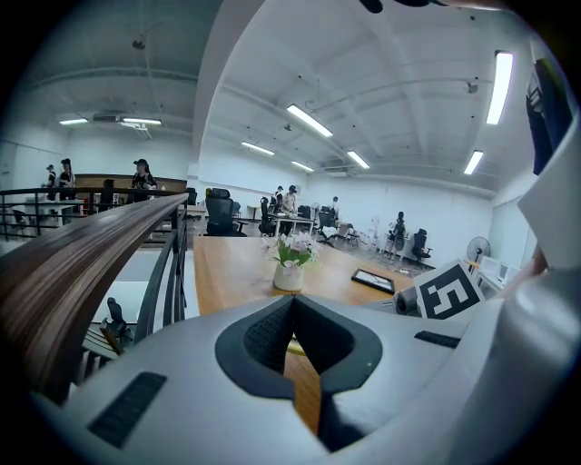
How far into the scene is point x=189, y=290, counting from the camera?
[A] 1.2m [B] 2.2m [C] 7.5m [D] 4.1m
=> A
Distance of point x=272, y=266 from camera < 1m?
[A] No [B] Yes
=> B
How far back from the lens is point x=298, y=171?
[A] 22.2m [B] 11.9m [C] 6.4m
=> C
